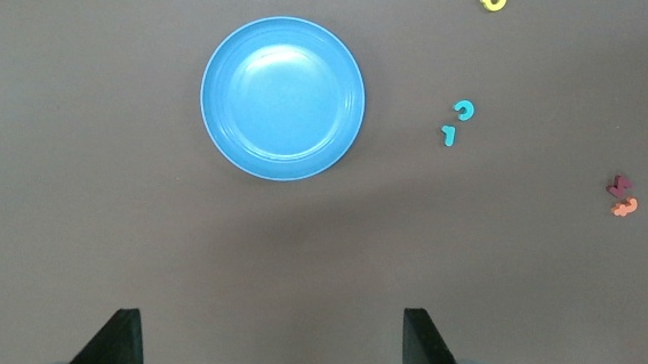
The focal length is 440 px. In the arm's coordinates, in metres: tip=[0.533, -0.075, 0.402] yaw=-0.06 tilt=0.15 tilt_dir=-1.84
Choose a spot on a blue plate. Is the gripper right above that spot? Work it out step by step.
Blue plate: at (281, 83)
Going straight down, the gripper lands at: (303, 125)
Error right in the picture ≈ -0.025 m
Error up in the picture ≈ 0.053 m
Picture right, in the arm's axes = (cos(yaw), sin(yaw)) = (cos(-0.06), sin(-0.06)) = (0.998, -0.060)
Picture up, in the arm's axes = (-sin(yaw), cos(yaw)) = (0.060, 0.998)
Move = error right · picture right + error up · picture up = -0.025 · (0.998, -0.060) + 0.053 · (0.060, 0.998) = (-0.022, 0.054) m
Goal = tip + move = (0.533, -0.075) + (-0.022, 0.054) = (0.511, -0.021) m
Length of the move = √((-0.022)² + 0.054²) = 0.058 m
Lined up (within 0.02 m)? 0.058 ≥ 0.02, so no
